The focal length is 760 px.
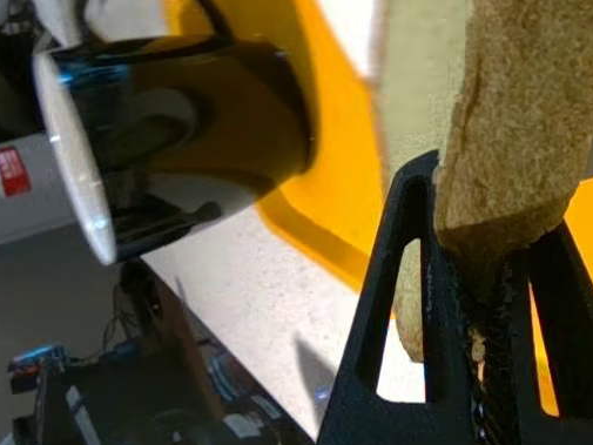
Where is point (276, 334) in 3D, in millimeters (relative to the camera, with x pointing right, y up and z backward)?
(-10, -67, -465)

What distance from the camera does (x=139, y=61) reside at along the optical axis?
30.8 centimetres

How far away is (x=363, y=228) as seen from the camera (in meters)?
0.32

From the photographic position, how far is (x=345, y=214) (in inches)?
13.06

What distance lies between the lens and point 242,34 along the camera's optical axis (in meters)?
0.37

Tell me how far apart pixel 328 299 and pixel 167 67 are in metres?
0.14

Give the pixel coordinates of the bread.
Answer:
[513, 88]

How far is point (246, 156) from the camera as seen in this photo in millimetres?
332

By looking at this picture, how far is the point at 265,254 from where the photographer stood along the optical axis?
17.08 inches

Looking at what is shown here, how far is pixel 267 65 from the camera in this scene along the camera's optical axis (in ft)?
1.08

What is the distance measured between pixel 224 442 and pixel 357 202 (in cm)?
46.1

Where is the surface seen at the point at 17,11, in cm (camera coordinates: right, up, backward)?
(-32.3, 24.9, -92.9)

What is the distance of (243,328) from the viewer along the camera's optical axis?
523mm
